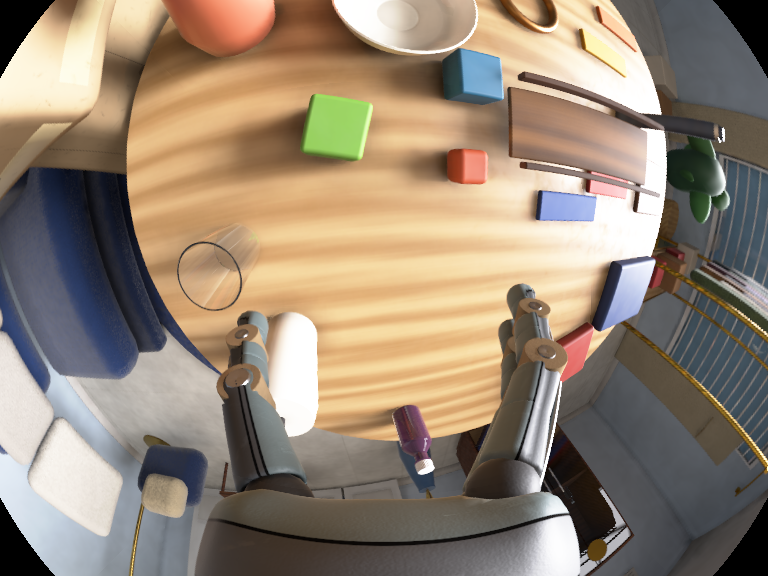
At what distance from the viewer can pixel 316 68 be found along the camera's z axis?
20.3 centimetres

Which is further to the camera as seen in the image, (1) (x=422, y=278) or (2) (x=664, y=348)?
(2) (x=664, y=348)

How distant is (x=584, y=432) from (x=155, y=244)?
402.0cm

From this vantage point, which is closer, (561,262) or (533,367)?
(533,367)

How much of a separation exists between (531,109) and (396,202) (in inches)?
8.07

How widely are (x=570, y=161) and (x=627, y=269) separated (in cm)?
34.6

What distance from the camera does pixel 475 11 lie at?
152 mm

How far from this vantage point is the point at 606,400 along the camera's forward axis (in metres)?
2.40

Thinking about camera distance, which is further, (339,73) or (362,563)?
(339,73)

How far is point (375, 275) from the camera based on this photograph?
1.066ft

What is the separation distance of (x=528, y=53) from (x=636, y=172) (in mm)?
233

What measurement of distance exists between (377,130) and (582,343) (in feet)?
1.91

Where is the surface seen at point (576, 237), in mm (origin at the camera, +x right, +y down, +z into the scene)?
(335, -88, 368)

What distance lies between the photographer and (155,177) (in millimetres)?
208

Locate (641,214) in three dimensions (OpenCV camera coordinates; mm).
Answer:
(601, -171, 388)

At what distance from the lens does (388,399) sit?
435 mm

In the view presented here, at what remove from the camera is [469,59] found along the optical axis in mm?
187

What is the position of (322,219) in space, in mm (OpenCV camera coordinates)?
(-68, -76, 281)

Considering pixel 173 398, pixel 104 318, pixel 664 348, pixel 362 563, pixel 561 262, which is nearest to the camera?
pixel 362 563

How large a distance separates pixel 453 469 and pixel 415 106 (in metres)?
3.06

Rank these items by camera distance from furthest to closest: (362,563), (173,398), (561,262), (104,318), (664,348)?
(664,348)
(173,398)
(104,318)
(561,262)
(362,563)

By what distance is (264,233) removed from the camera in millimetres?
273

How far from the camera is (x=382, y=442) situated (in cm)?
183.3
